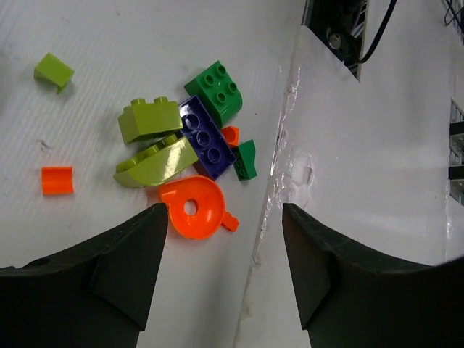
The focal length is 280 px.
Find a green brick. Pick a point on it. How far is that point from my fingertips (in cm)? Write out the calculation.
Where the fingertips would meet: pixel (222, 209), depth ~ 14.9 cm
Green brick: pixel (218, 92), depth ~ 22.4 cm
Forward = object depth - fingertip depth = 22.4 - 14.9 = 7.5 cm
Right of the fingertips ~ -0.6 cm
Down from the fingertips ~ -8.4 cm
Total distance = sqrt(forward**2 + right**2 + down**2) = sqrt(7.5**2 + (-0.6)**2 + (-8.4)**2) = 11.3 cm
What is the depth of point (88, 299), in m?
0.07
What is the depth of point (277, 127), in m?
0.30
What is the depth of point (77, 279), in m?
0.07
